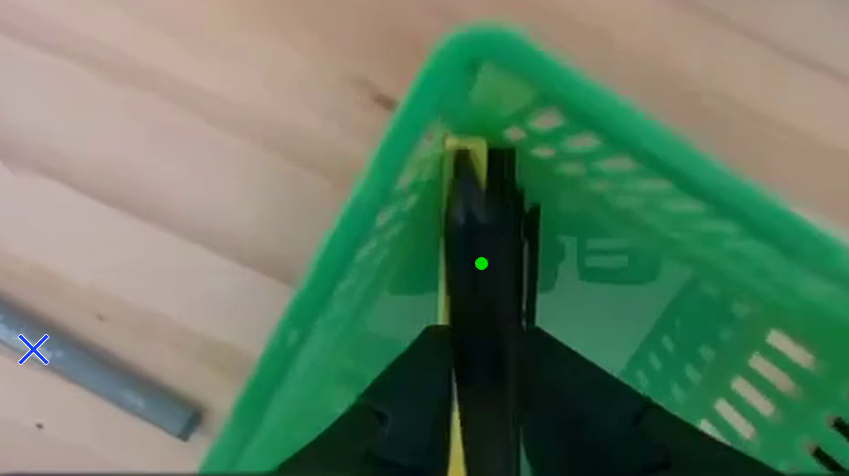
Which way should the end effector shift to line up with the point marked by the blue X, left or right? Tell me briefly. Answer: Left, that's it.
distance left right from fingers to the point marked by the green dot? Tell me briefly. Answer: 0.2 centimeters left.
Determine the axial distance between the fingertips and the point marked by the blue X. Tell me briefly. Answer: Close to 3.7 centimeters.
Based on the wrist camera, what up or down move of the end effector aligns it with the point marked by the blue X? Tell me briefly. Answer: Looks like 2.2 centimeters down.
